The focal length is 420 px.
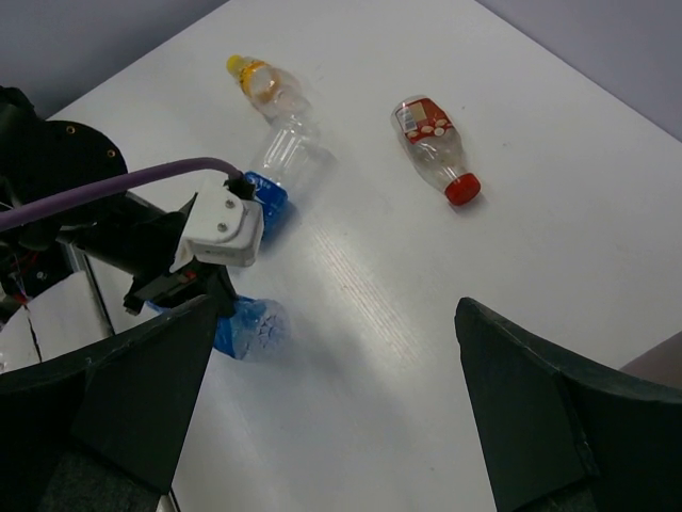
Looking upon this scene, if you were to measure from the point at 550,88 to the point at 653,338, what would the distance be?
332 mm

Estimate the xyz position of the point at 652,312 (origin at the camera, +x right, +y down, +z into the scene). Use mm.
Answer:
(304, 59, 415)

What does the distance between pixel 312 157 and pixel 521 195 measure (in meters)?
0.28

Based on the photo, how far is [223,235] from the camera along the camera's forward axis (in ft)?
0.89

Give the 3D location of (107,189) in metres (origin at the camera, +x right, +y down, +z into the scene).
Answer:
(-0.128, -0.033, 0.217)

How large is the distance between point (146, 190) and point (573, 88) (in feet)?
2.02

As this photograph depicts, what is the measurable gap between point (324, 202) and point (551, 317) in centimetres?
30.2

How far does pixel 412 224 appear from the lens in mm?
511

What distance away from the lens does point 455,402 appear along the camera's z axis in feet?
1.39

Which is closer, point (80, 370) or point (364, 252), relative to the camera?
point (80, 370)

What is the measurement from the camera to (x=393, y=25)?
65.1cm

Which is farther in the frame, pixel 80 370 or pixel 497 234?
pixel 497 234

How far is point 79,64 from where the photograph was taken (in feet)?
2.50

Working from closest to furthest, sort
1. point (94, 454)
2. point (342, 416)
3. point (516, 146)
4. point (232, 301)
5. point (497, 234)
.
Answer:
point (94, 454)
point (232, 301)
point (342, 416)
point (497, 234)
point (516, 146)

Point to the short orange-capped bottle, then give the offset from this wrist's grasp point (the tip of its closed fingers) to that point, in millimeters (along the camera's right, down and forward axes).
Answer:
(261, 86), offset (-125, -262, 462)

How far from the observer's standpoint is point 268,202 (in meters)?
0.51

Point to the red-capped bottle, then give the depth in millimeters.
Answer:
[432, 144], 499 millimeters

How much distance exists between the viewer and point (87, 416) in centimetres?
7.8

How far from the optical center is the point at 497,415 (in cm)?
10.8
